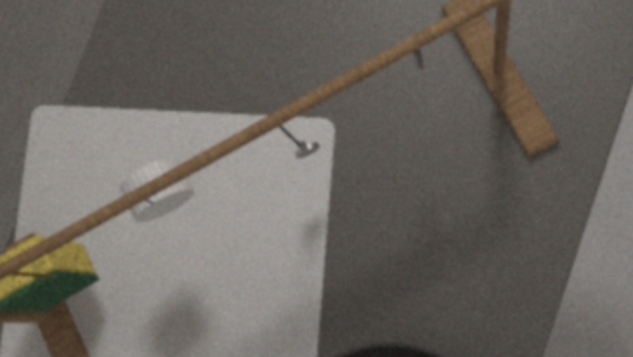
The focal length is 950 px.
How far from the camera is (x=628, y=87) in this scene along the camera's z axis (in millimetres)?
835

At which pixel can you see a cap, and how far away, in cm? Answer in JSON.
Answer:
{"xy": [162, 200], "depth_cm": 70.3}

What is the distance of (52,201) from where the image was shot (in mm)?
912

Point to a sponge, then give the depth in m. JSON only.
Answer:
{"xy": [42, 290], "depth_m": 0.772}

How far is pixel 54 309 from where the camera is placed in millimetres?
884

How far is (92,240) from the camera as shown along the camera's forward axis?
90.0cm

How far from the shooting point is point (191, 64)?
90.8 cm

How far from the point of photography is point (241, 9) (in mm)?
907
